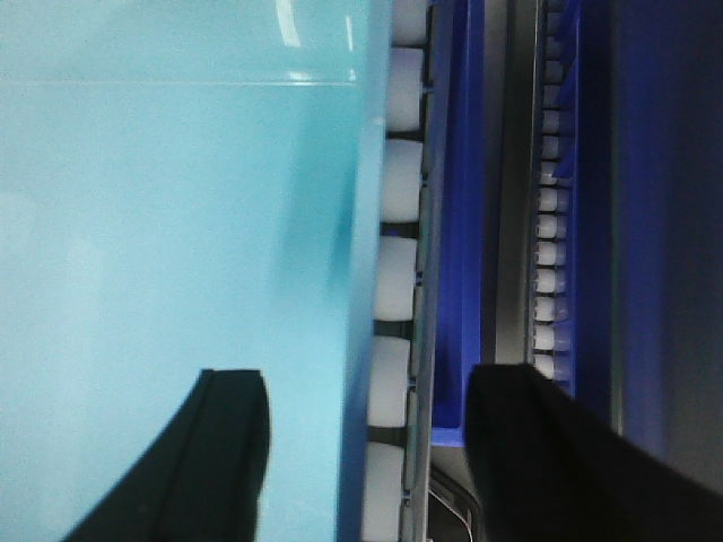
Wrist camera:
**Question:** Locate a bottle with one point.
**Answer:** bottle not found

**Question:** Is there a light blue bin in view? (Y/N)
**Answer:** Y

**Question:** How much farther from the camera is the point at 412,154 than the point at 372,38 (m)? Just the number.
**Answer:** 0.079

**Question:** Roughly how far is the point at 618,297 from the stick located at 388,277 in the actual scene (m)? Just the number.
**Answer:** no stick in view

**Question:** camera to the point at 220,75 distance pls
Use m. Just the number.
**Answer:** 0.218

